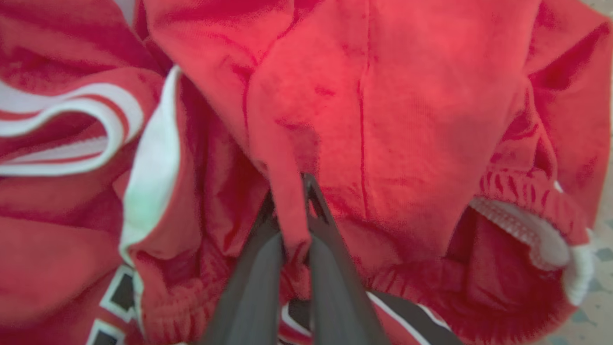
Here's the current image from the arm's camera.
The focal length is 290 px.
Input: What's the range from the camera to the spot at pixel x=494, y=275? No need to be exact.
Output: roughly 11 cm
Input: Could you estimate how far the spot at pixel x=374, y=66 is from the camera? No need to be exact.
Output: roughly 10 cm
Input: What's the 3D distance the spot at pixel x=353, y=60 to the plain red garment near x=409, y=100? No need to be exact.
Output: roughly 2 cm
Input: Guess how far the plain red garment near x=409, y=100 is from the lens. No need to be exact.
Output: roughly 10 cm
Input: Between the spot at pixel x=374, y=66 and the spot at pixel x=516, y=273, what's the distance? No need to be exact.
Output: roughly 9 cm
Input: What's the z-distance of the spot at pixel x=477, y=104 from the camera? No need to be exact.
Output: roughly 9 cm
